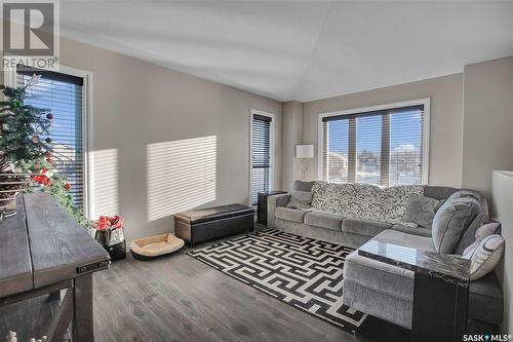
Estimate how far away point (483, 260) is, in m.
1.51
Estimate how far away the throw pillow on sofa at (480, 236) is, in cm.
180.8
